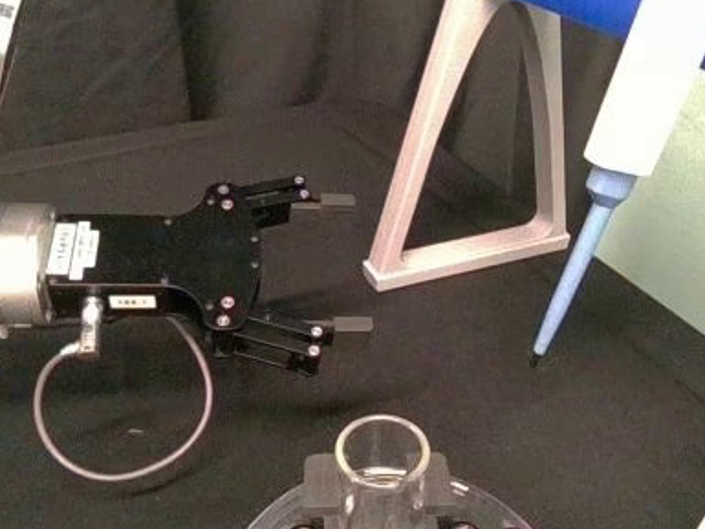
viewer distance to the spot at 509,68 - 0.821 m
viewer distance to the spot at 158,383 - 0.424 m
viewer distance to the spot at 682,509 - 0.370 m
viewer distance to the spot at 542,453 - 0.400 m
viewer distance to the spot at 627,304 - 0.505 m
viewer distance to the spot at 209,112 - 0.769 m
